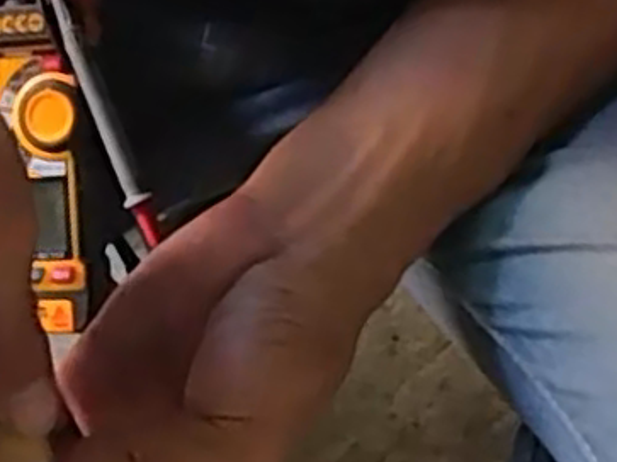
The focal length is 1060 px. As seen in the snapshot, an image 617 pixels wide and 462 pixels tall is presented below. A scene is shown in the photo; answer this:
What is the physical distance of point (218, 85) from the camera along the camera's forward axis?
17.14 inches

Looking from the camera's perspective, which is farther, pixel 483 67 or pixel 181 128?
pixel 181 128

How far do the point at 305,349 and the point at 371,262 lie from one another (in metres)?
0.039

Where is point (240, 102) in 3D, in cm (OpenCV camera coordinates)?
(-2.8, -5.3, 43.7)

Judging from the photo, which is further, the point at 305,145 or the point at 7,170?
the point at 305,145

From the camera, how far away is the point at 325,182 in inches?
14.05

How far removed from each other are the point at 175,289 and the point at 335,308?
0.054 metres

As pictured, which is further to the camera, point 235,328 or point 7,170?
point 235,328

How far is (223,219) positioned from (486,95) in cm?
9.7

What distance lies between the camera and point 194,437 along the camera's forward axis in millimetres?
332

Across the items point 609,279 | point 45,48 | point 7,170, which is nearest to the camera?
point 7,170

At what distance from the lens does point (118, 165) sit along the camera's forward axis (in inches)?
16.50

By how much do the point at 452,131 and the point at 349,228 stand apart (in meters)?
0.048

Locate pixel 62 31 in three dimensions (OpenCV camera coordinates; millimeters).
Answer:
(-95, -77, 410)

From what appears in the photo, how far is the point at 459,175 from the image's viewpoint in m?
0.360

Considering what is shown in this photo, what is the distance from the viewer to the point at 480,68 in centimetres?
35.0

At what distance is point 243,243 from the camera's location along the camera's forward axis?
351 millimetres

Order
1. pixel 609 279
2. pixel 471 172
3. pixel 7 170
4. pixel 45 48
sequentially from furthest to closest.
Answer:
pixel 45 48, pixel 471 172, pixel 609 279, pixel 7 170

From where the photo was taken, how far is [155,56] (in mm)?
437

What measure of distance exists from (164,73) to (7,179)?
161mm

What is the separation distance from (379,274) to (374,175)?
0.110 feet

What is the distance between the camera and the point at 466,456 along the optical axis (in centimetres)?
72.1

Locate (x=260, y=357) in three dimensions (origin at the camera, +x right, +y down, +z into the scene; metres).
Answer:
(-0.015, 0.040, 0.334)
